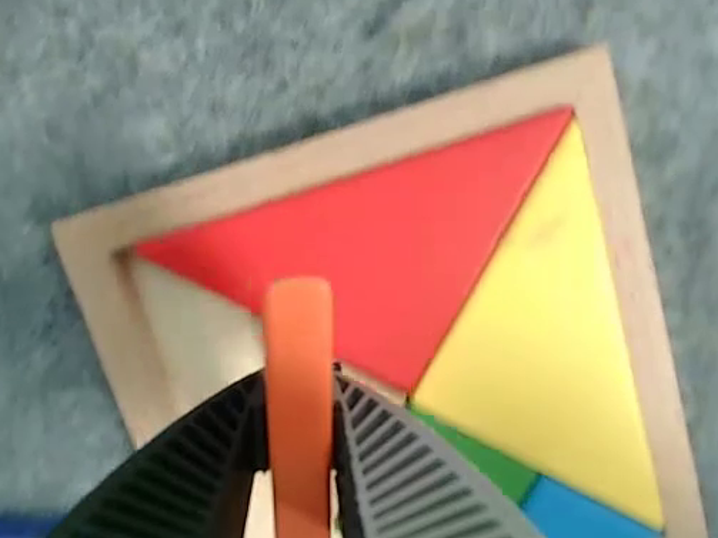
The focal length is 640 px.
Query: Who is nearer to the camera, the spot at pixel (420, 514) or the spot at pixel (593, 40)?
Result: The spot at pixel (420, 514)
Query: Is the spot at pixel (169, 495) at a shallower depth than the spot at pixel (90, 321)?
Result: Yes
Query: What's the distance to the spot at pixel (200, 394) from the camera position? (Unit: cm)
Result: Approximately 15.0 cm
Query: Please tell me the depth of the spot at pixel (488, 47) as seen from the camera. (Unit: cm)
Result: Approximately 14.2 cm
